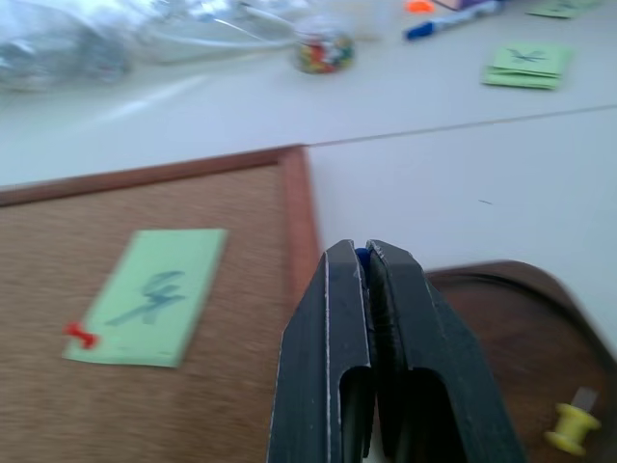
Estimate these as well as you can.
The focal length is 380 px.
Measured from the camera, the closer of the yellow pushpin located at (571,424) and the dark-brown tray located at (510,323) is the yellow pushpin.
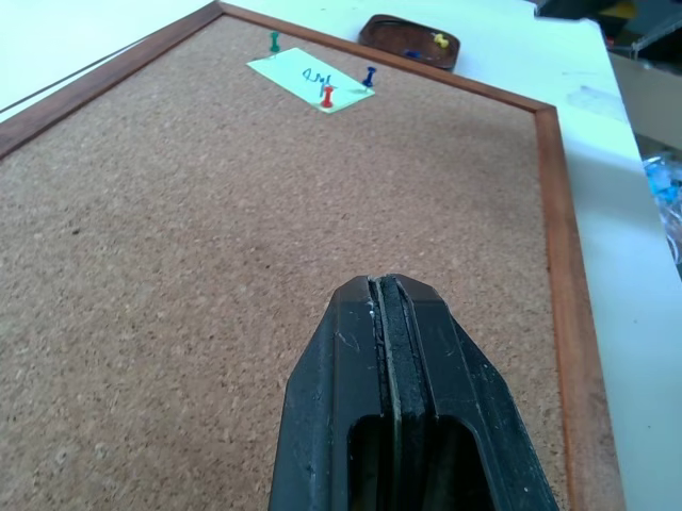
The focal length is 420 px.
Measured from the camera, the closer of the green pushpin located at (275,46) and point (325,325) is point (325,325).
